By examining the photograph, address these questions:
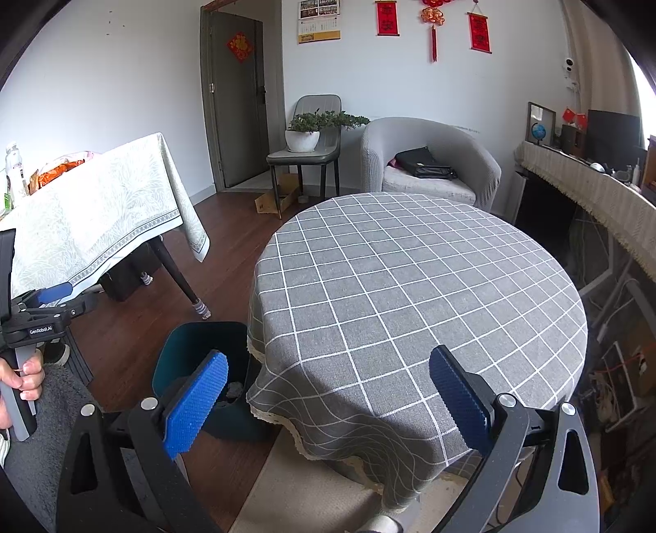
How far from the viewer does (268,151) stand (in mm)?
2752

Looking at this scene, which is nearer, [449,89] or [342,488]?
[342,488]

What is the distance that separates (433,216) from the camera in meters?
0.426

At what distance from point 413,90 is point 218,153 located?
6.117ft

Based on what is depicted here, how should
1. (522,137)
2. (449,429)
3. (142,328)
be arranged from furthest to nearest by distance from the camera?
(522,137)
(142,328)
(449,429)

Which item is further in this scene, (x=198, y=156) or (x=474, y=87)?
(x=198, y=156)

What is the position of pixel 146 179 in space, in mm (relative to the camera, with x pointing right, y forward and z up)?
(-485, 512, 260)

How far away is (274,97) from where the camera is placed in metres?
2.342

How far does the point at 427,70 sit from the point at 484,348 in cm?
176.6

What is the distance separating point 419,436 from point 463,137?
5.104ft

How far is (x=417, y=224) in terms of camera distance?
15.46 inches

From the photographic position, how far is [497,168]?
907mm

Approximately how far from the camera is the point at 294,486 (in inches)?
18.23

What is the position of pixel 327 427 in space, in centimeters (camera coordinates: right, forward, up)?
(0.0, 20.3, -13.9)

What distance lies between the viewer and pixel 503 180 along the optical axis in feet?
4.476

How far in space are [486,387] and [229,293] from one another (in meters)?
1.113

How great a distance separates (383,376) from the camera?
0.185 metres

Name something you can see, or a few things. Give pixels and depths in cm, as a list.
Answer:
- bare grey checked tabletop (410, 287): 27.0 cm
